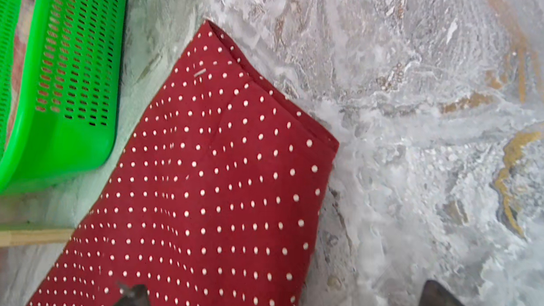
Prompt: So, are my fingers currently right of the green basket @ (66, 111)? (Y/N)
Response: Y

Prompt: which way should the gripper go, right or left, to line up with the dotted cloth @ (199, 225)?
Response: left

Prompt: with the green basket @ (66, 111) as reference, is the dotted cloth @ (199, 225) up or down in the image
Response: down

